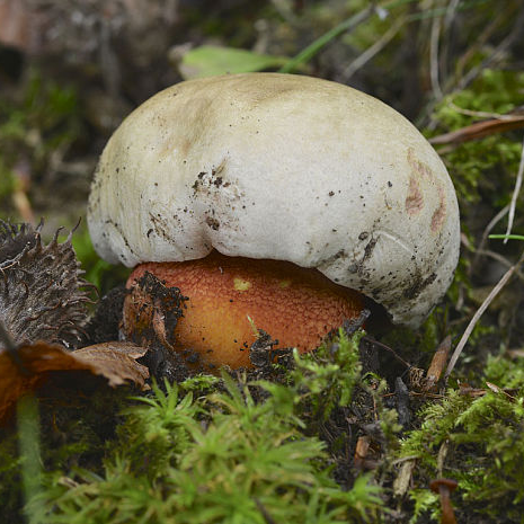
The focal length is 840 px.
Could you estimate how far the mushroom stem is from the camera, in mm? Digits only.
Answer:
96
What's the distance between the pale white mushroom cap near [281, 185] and the plant debris near [5, 298], in mm? Digits only.
Answer:
34
Find the distance between the pale white mushroom cap near [281, 185] and the camera. (Unit: mm) Digits only.
Answer:
88
how far apart the mushroom stem near [251, 305] and pixel [223, 292]
(Unit: mm) Digits only.
Answer:
4
